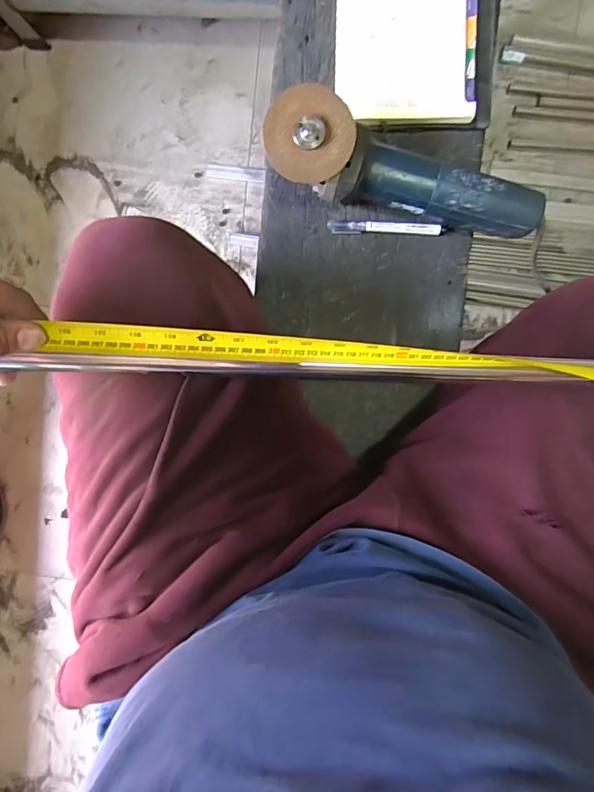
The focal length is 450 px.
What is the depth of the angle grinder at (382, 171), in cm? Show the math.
Edge pixels: (267, 110), (525, 236)
Physical size across the line of sight ≈ 29.9 cm
Size in the image = √((525 - 267)² + (236 - 110)²) = 287 px
Distance = focal length × physical size / size in the image = 450 × 29.9 / 287 = 46.9 cm
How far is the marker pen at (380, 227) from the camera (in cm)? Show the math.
Edge pixels: (327, 226), (447, 229)
Physical size across the line of sight ≈ 13.9 cm
Size in the image = √((447 - 327)² + (229 - 226)²) = 120 px
Distance = focal length × physical size / size in the image = 450 × 13.9 / 120 = 52.1 cm
